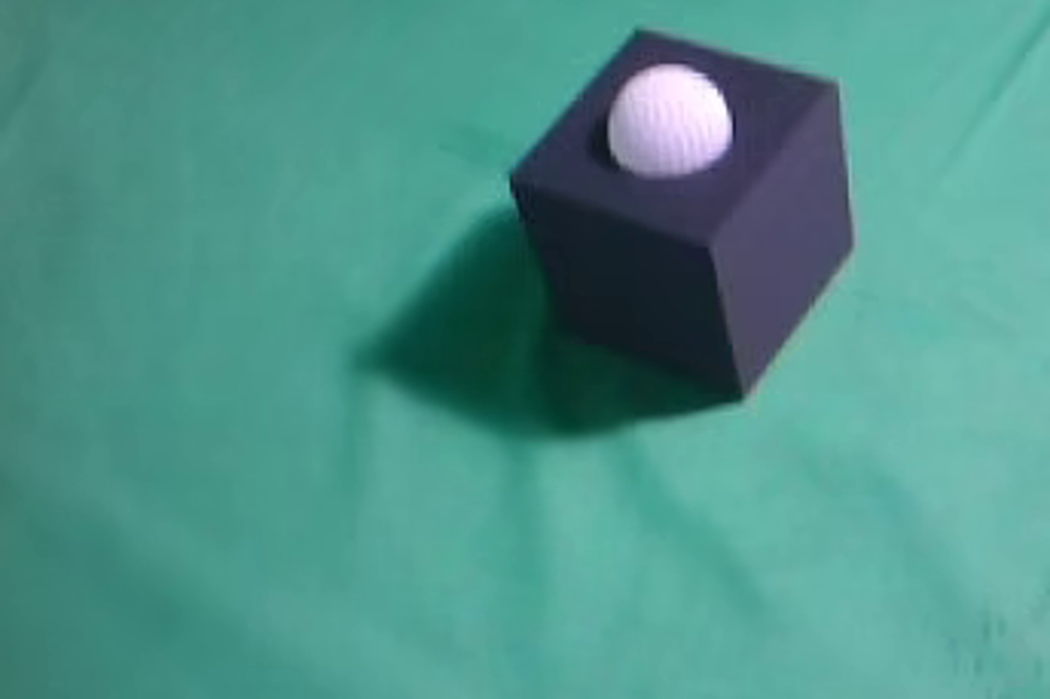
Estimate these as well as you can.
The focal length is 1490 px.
Planning a pinch grasp: is the cube narrower than the 20 cm finger gap?
A: Yes
B: No
Answer: A
For the ball, is its width over 5 cm?
A: No
B: Yes
Answer: A
How far into the scene is the cube, counting from the camera?
A: 45 cm
B: 147 cm
C: 81 cm
Answer: A
What is the distance between the camera and the ball?
A: 10 cm
B: 100 cm
C: 46 cm
D: 21 cm
Answer: C
